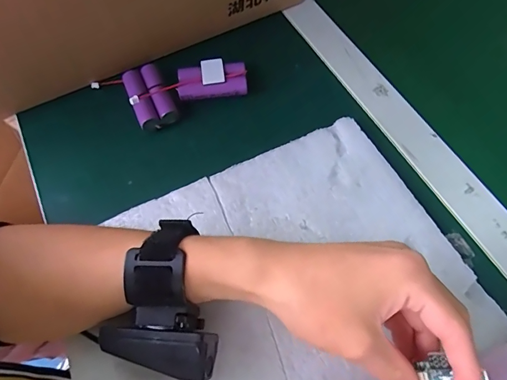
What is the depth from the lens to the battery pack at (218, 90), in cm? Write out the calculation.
Opposite edges: (176, 88), (246, 81)
Actual size across the line of sight ~ 6.9 cm
Apparent size = sqrt((246 - 176)**2 + (88 - 81)**2) = 70 px
Focal length ~ 400 px
Depth = focal length * actual size / apparent size = 400 * 6.9 / 70 = 39.4 cm
